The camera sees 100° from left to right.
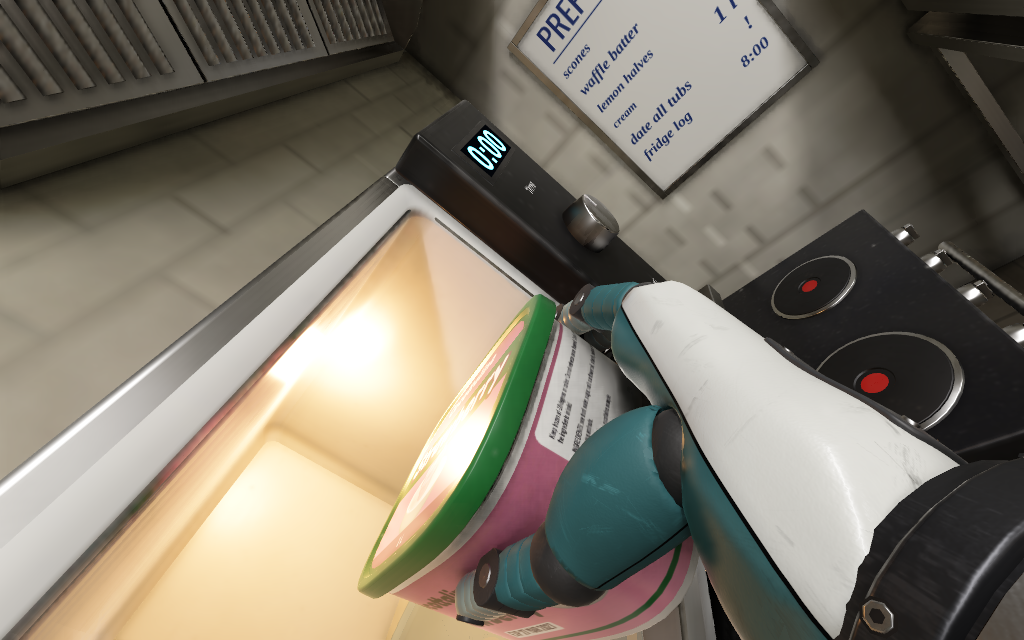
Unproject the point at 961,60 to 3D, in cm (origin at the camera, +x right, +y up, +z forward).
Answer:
(117.7, 67.9, 113.0)

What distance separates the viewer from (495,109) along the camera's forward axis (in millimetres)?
1475

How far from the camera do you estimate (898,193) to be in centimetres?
140.2

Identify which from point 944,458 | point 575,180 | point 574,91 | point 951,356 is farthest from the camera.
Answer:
point 575,180

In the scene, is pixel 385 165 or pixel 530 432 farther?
pixel 385 165

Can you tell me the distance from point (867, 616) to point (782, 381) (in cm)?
4.0

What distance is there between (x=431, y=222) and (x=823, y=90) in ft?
5.01

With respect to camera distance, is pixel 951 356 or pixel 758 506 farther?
pixel 951 356

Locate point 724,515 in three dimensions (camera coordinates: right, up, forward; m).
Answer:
(0.035, -0.032, 0.071)

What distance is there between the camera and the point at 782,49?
1.23 m

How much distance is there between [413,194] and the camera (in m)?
0.27

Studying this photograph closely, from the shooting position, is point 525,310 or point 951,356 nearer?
point 525,310

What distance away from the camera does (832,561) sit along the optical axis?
5.8cm

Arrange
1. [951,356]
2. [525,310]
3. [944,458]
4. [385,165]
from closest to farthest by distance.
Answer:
[944,458] < [525,310] < [951,356] < [385,165]

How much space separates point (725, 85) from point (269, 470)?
4.958 ft

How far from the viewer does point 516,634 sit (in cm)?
19.7

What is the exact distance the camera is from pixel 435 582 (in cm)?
17.1

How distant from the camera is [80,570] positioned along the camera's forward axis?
10.0 centimetres

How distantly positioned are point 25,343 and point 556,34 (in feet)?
4.57

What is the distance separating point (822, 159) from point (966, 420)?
1.14m

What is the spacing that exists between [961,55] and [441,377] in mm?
1624

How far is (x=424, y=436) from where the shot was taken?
41.5 centimetres

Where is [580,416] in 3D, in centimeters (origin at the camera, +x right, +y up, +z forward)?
(2.5, -3.5, 15.7)
